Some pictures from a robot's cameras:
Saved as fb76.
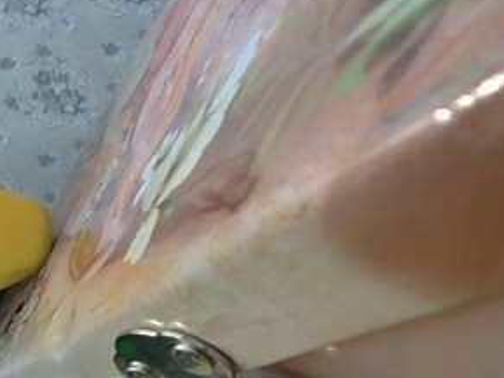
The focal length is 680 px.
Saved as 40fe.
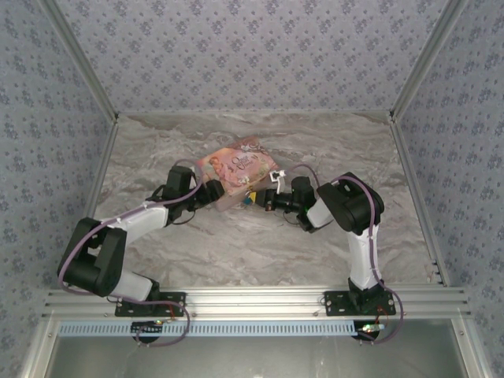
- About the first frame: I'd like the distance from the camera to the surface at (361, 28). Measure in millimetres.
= 59
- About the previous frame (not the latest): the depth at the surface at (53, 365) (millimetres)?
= 110
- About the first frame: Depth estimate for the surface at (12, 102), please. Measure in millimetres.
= 646
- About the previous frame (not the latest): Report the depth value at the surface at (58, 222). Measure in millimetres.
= 167
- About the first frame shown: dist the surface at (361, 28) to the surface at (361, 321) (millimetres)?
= 27
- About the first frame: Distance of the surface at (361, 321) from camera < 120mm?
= Yes.
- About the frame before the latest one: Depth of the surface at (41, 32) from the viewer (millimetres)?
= 644
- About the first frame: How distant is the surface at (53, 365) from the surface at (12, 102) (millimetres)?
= 573
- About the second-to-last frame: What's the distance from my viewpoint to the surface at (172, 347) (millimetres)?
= 81
